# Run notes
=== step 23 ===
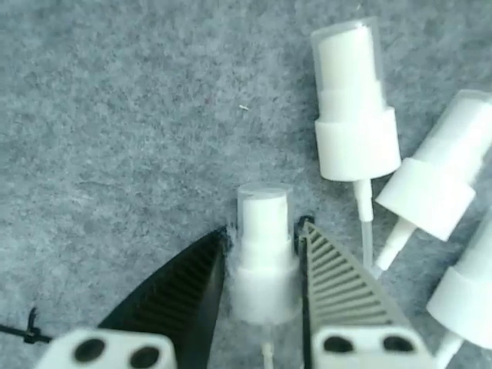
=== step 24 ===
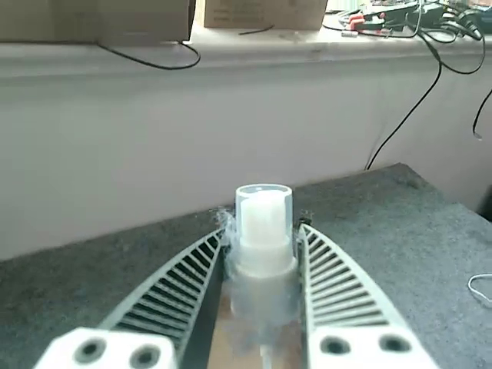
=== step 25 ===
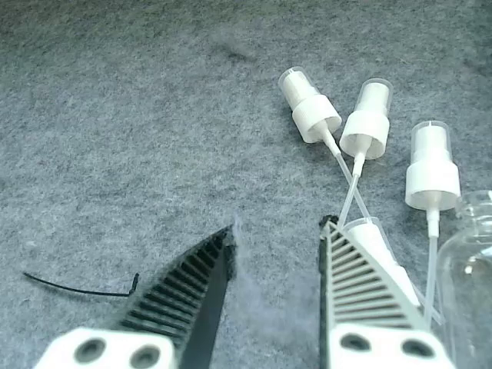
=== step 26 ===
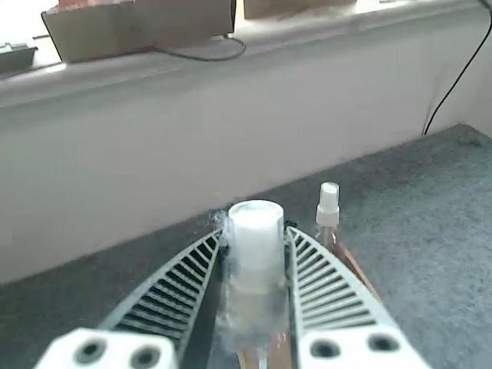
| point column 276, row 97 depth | 51 cm. |
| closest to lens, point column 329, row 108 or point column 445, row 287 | Point column 445, row 287. |
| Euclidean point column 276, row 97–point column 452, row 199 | 31 cm. |
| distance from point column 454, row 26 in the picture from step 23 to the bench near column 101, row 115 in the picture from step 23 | 11 cm. |
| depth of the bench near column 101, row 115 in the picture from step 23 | 11 cm. |
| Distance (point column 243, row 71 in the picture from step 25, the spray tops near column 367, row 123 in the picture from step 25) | 10 cm. |
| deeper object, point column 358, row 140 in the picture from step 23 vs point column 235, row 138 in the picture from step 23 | Point column 235, row 138 in the picture from step 23. |
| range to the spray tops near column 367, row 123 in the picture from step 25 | 18 cm. |
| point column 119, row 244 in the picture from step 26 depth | 51 cm. |
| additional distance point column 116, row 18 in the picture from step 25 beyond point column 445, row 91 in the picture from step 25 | 10 cm. |
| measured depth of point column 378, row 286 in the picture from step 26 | 41 cm. |
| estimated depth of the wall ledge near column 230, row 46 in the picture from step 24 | 40 cm. |
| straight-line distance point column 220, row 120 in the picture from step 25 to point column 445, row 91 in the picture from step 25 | 13 cm. |
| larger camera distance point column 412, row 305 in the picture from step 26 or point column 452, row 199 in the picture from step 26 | Point column 452, row 199 in the picture from step 26. |
